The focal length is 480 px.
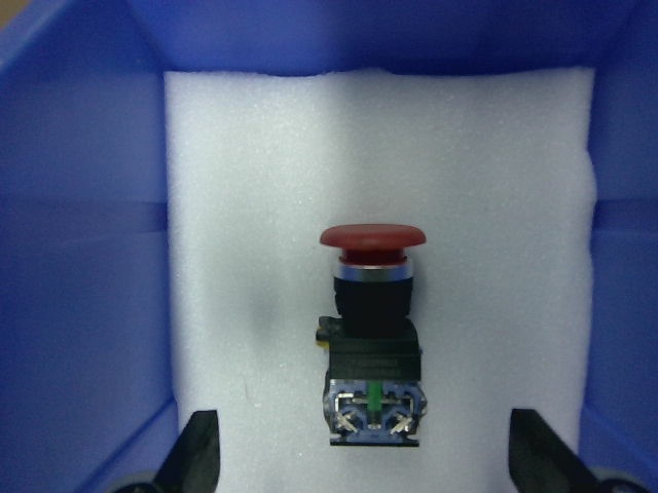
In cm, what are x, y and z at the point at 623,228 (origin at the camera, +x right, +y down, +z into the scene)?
(10.9, -0.7, 17.7)

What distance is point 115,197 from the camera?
16.9cm

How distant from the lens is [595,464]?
7.59 inches

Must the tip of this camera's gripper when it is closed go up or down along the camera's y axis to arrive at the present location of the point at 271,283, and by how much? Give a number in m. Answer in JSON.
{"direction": "up", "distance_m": 0.042}

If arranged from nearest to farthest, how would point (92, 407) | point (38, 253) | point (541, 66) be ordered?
point (38, 253)
point (92, 407)
point (541, 66)

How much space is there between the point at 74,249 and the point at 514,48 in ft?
0.56

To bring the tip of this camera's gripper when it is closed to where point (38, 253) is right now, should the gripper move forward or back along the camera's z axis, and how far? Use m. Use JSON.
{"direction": "back", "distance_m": 0.028}

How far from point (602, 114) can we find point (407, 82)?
0.08m

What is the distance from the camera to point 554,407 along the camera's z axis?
20.6cm

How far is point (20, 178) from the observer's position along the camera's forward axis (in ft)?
0.41

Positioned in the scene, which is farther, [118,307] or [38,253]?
[118,307]

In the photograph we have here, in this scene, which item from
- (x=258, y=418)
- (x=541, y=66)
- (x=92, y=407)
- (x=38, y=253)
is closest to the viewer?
(x=38, y=253)

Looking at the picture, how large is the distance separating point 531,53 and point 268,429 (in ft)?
0.62

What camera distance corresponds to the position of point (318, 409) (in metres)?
0.21

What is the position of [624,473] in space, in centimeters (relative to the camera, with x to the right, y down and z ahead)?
(10.5, 8.1, 16.9)

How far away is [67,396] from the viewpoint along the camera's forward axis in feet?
0.47

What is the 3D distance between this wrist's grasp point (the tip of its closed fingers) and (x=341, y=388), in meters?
0.02

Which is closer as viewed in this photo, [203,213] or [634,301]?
[634,301]

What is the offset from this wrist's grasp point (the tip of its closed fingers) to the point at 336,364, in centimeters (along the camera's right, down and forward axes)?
(-1.1, -1.5, 1.5)

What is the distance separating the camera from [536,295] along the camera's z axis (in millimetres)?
202

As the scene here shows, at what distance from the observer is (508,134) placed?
0.20 m

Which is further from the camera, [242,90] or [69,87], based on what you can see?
[242,90]

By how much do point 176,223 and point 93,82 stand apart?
0.07 meters

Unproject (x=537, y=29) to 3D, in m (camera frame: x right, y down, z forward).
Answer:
(0.074, -0.079, 0.172)

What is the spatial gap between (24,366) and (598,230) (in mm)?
205

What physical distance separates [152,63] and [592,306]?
20.4 centimetres

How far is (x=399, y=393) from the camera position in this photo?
0.18 m
